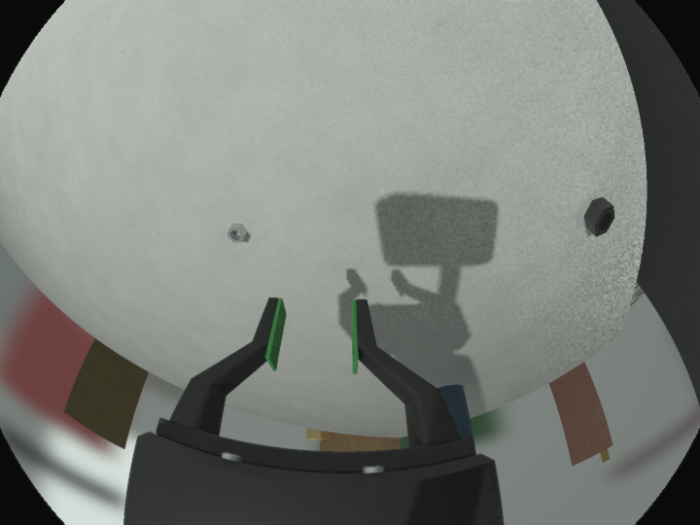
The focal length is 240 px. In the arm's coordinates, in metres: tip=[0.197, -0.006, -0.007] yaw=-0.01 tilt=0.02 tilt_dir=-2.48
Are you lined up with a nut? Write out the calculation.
Nut: pixel (234, 234)
Going straight down, the gripper lands at: (331, 206)
Gap right in the image: about -0.075 m
Gap up in the image: about -0.022 m
Image right, in the arm's axes = (cos(yaw), sin(yaw)) = (cos(-0.01), sin(-0.01)) = (1.000, -0.010)
Image up, in the arm's axes = (-sin(yaw), cos(yaw)) = (0.010, 1.000)
Move = gap right * image right + gap up * image up = -0.075 * (1.000, -0.010) + (-0.022) * (0.010, 1.000) = (-0.075, -0.021) m
New position = tip + move = (0.197, -0.006) + (-0.075, -0.021) = (0.122, -0.027) m
Length of the move = sqrt((-0.075)^2 + (-0.021)^2) = 0.078 m
Lined up (within 0.02 m)? 0.078 >= 0.02, so no
